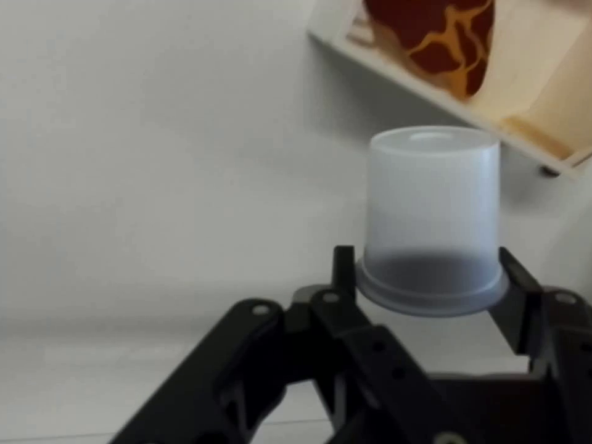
Prompt: What is the distance between the camera and point x=193, y=103? I need it in mm.
Response: 220

Prompt: 60 mm — is the pod at pixel x=433, y=197 closer than that to the camera? Yes or no?
Response: no

Prompt: Please tell me the depth of point x=124, y=181 as seen from the camera. I need it in mm.
Response: 234

